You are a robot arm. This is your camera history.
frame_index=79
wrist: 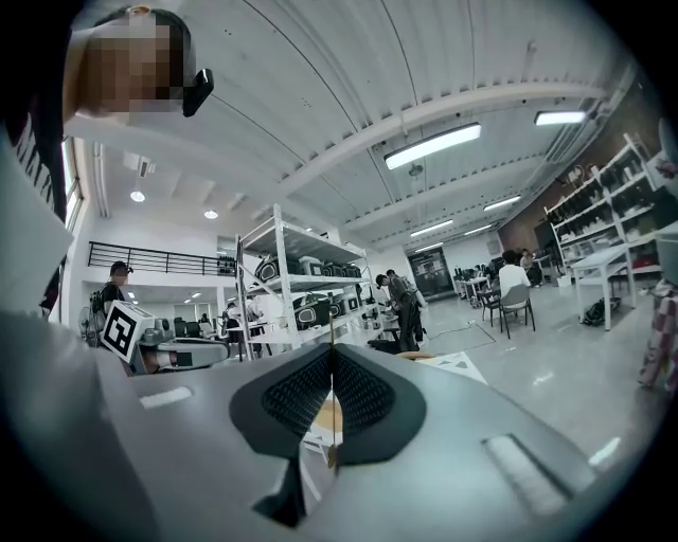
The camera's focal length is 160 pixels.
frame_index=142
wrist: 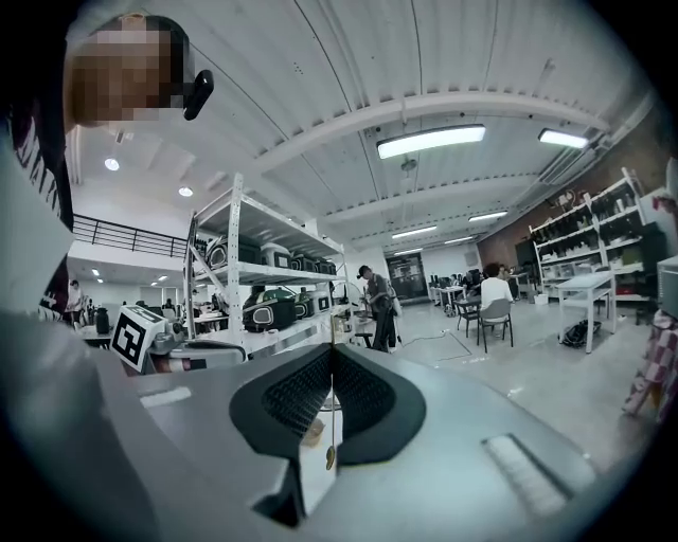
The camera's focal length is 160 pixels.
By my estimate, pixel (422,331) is 3.24 m from the camera.
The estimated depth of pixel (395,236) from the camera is 4.04 m.
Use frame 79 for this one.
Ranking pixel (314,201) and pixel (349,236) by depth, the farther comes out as pixel (349,236).
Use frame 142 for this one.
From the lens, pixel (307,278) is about 1.38 m away.
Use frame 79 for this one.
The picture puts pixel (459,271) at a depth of 4.65 m.
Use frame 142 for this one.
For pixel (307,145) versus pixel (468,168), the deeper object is pixel (468,168).
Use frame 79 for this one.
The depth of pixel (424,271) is 5.11 m.
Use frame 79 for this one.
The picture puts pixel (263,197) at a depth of 1.92 m.
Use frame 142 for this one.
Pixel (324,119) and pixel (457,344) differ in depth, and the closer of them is pixel (324,119).
